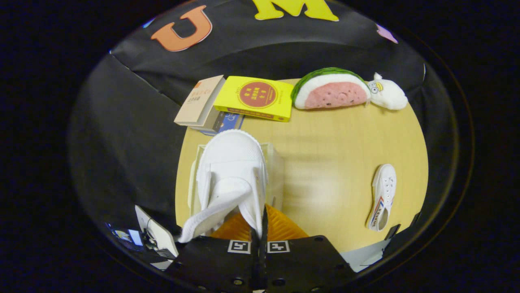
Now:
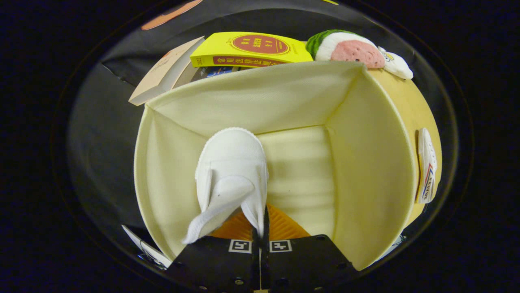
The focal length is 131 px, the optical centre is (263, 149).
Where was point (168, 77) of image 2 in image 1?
[202, 115]
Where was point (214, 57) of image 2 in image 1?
[227, 108]
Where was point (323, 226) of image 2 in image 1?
hidden
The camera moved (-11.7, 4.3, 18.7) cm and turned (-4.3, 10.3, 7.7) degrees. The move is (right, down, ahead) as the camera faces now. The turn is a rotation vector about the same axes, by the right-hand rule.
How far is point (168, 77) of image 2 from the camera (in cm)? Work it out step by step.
Same point in image 1: (202, 115)
Lens distortion: too large to triangulate
Estimated depth ≈ 16.4 cm
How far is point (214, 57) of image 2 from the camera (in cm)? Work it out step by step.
Same point in image 1: (227, 108)
Lens distortion: too large to triangulate
Estimated depth ≈ 18.4 cm
